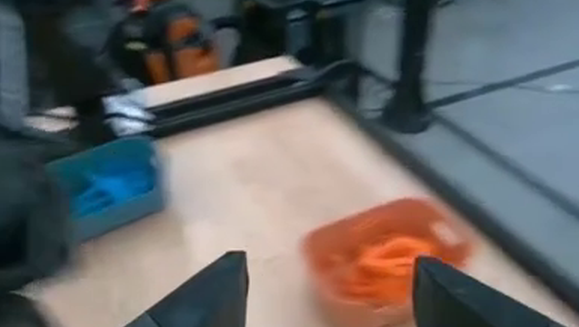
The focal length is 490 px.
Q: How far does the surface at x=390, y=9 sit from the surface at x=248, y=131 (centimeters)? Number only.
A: 328.6
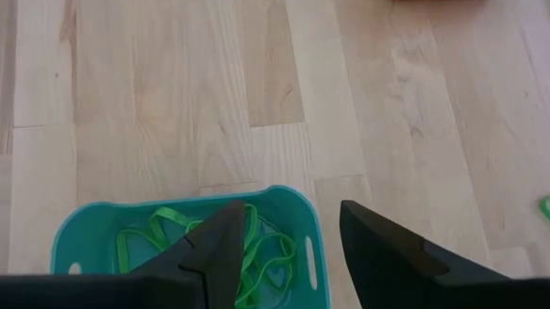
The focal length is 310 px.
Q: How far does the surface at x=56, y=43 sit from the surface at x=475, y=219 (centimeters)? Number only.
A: 38.7
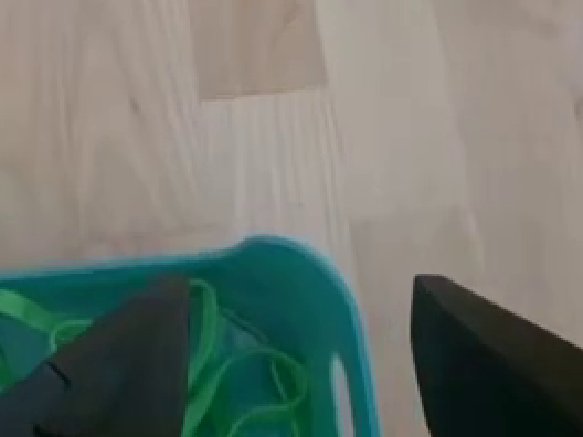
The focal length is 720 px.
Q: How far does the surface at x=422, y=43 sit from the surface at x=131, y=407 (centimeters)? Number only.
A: 22.8
